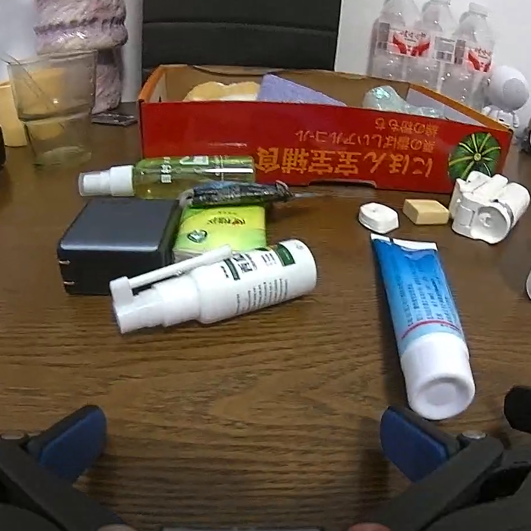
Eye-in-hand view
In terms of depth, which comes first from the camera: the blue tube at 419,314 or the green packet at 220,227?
the blue tube
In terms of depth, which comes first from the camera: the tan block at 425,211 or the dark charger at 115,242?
the dark charger
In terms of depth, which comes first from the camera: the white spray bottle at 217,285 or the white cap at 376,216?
the white spray bottle
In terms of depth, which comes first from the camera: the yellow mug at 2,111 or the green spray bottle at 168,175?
the green spray bottle
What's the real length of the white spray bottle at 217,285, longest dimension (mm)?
approx. 97 millimetres
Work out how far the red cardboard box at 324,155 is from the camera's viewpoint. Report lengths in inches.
approx. 12.7 inches
